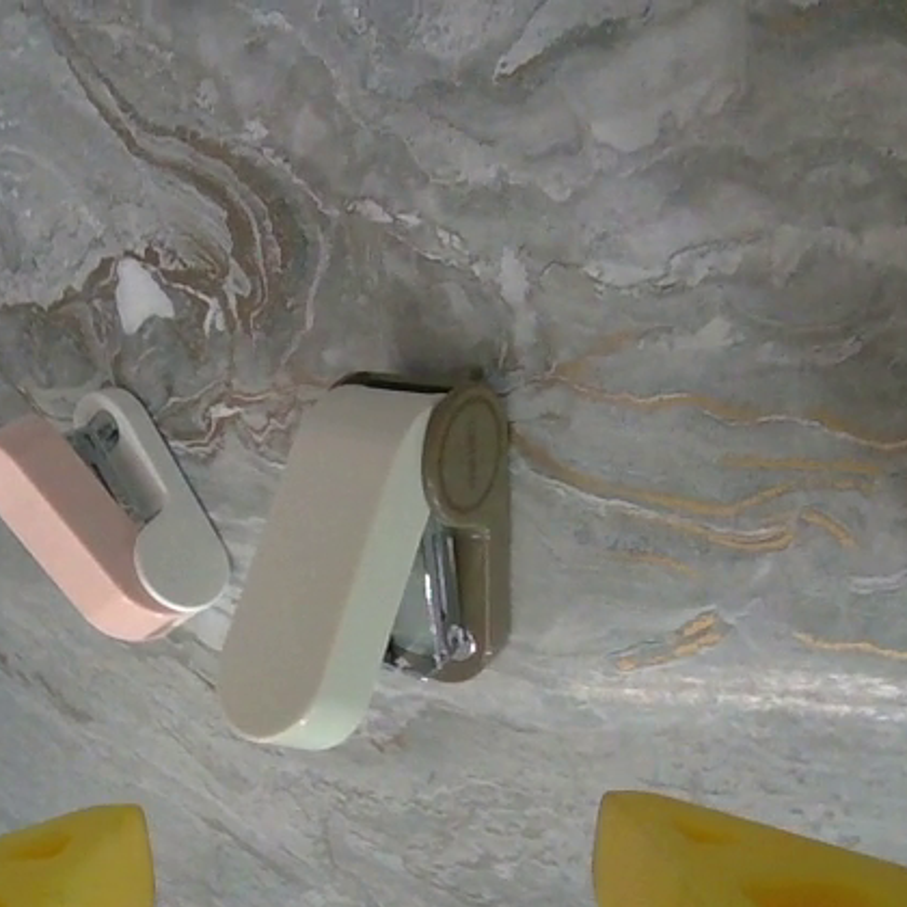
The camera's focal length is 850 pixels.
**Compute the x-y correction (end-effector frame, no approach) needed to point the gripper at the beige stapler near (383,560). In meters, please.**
right by 0.002 m and up by 0.007 m

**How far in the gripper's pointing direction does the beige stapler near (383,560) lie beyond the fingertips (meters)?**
0.052 m

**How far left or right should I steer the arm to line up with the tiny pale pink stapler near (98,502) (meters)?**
left by 0.065 m

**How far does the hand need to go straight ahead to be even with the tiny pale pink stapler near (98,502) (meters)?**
0.118 m

